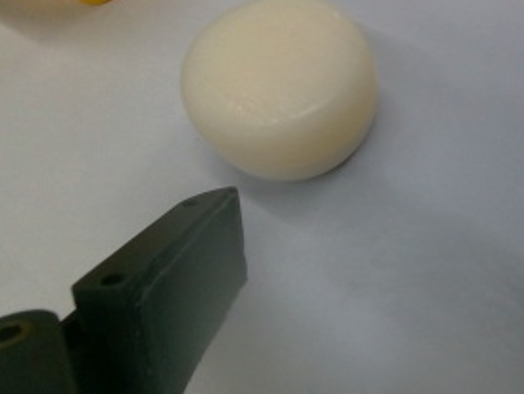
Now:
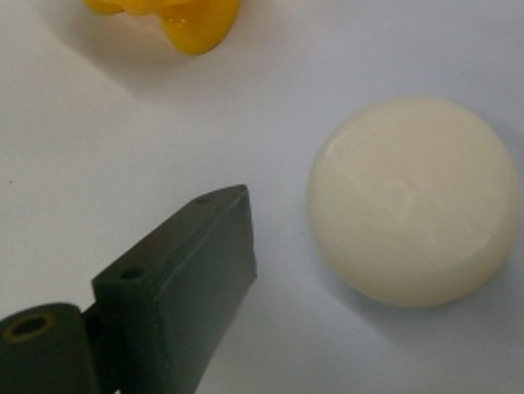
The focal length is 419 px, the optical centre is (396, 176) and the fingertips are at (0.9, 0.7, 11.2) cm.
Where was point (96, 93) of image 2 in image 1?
[1, 45]
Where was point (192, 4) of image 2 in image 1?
out of view
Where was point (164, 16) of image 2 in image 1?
out of view
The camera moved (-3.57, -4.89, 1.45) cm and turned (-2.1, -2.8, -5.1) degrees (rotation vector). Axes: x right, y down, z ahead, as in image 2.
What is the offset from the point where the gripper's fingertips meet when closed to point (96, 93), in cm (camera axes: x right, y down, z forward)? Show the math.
In image 1: (1, 45)
Lens distortion: small
Without the rotation = (1, 45) rotated by (2.1, 2.8, 5.1) degrees = (46, 1)
Disparity in y = 1 − 93 = -92 px
Pixels from centre = 1 − 176 = -175 px
Depth = (focal length × move down − pixels from centre × move ahead) / disparity = (419 × (-4.89) − (-175) × 1.45) / (-92) = (-2048.91 − (-253.75)) / (-92) = -1795.16 / (-92) = 19.5 cm
Right of the camera ≈ -14.1 cm
Down from the camera ≈ -3.9 cm
From the fingertips = (right, down, depth) − fingertips = (-14.1, -3.9, 19.5) − (0.9, 0.7, 11.2) = (-15.0, -4.6, 8.3) cm
Between the fingers? no
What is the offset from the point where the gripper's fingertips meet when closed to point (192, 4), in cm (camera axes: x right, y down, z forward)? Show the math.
In image 1: out of view, so can't triangulate
Depth ≈ 18.3 cm
Right of the camera = (x − centre x) × depth / focal length = (192 − 396) × 18.3 / 419 = -8.9 cm
Down from the camera = (y − centre y) × depth / focal length = (4 − 176) × 18.3 / 419 = -7.5 cm
From the fingertips = (right, down, depth) − fingertips = (-8.9, -7.5, 18.3) − (0.9, 0.7, 11.2) = (-9.8, -8.2, 7.1) cm
Between the fingers? no
